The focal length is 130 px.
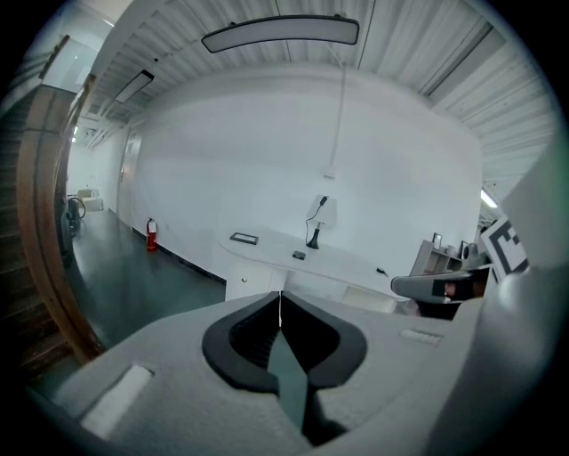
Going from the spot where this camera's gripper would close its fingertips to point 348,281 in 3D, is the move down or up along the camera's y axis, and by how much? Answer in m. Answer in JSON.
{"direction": "down", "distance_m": 0.204}

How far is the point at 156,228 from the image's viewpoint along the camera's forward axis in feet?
4.980

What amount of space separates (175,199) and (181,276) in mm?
914

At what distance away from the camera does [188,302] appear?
3.272ft

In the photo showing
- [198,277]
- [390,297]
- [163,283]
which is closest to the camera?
[390,297]

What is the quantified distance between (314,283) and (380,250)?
0.656m

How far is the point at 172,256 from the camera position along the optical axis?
1498 millimetres

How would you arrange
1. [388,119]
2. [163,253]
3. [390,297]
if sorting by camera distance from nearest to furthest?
[390,297] < [388,119] < [163,253]

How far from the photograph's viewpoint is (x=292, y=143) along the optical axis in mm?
1050

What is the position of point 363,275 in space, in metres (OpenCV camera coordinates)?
(0.440, 0.271, 0.649)

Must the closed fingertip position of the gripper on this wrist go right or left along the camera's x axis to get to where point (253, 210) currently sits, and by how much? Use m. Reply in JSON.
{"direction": "left", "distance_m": 0.268}

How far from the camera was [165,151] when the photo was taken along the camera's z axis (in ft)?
4.396

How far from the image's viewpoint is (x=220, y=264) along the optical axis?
134.4 centimetres

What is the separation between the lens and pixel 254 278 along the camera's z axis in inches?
26.97

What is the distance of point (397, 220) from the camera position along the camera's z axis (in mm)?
953

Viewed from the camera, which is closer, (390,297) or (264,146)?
(390,297)

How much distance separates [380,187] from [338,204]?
402mm

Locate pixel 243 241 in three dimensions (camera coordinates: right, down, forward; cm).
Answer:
(-22.7, 9.0, 75.2)

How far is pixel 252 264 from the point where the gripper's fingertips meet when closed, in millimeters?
599

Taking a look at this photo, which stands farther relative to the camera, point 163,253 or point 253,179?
point 163,253

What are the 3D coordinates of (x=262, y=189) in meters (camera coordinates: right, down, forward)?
(-0.175, -0.323, 1.147)

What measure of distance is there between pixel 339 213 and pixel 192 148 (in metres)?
1.702

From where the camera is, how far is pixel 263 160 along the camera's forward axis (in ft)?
3.657

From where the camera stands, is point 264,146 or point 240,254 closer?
point 240,254

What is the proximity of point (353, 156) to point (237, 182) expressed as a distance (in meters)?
1.039

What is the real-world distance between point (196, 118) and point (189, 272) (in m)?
1.887

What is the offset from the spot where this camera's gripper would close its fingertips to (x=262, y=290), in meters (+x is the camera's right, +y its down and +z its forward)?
(-0.121, 0.314, 0.606)
